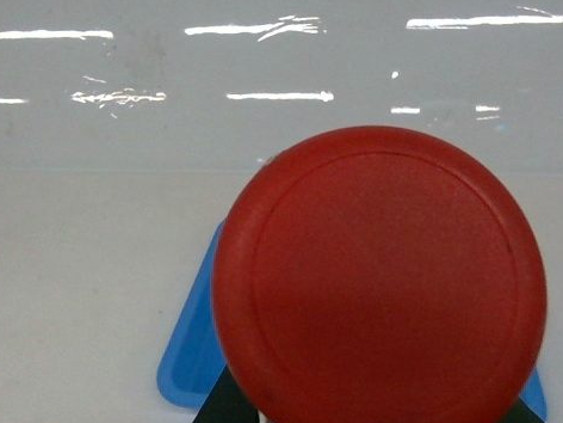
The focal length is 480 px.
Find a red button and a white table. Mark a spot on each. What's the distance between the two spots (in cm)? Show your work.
Red button: at (378, 294), depth ≈ 6.1 cm
White table: at (39, 311), depth ≈ 53.7 cm
Difference in the image plane ≈ 31.7 cm
Depth difference = 53.7 - 6.1 = 47.6 cm
Total distance = sqrt(difference in the image plane^2 + depth difference^2) = sqrt(31.7^2 + 47.6^2) = 57.2 cm
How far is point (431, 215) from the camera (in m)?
0.062
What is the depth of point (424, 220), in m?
0.062
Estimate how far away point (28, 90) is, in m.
0.758
